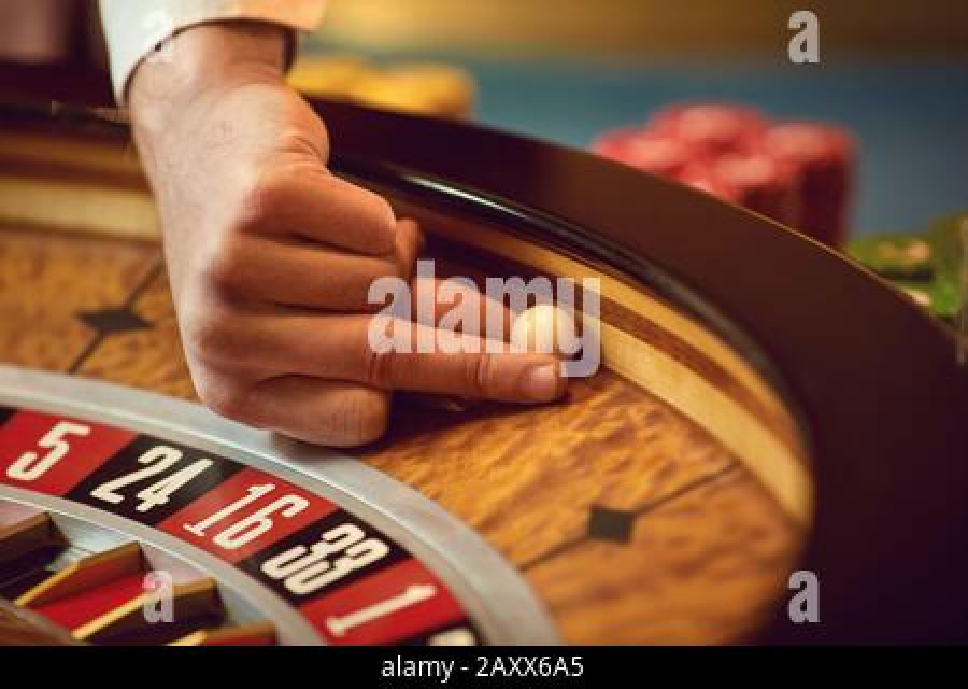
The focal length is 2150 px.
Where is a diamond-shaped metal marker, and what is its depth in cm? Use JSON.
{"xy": [112, 319], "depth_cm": 66.4}
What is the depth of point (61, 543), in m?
0.57
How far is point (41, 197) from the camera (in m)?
0.71
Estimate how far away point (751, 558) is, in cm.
50.6
